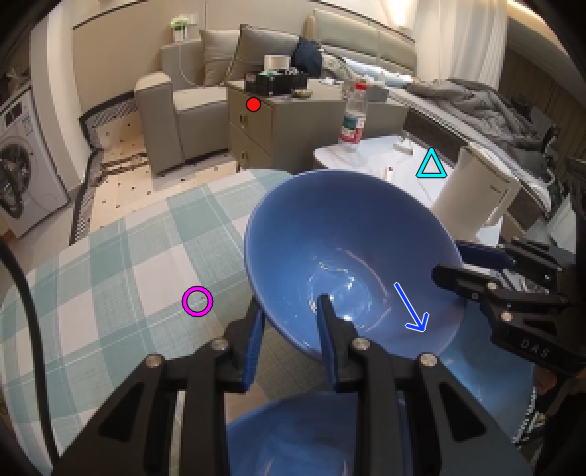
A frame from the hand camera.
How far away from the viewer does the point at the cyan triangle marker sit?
71.8 cm
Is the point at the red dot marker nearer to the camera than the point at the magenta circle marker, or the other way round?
the point at the magenta circle marker
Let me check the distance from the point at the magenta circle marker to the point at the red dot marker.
64.6 cm
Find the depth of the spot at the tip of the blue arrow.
14.1 cm
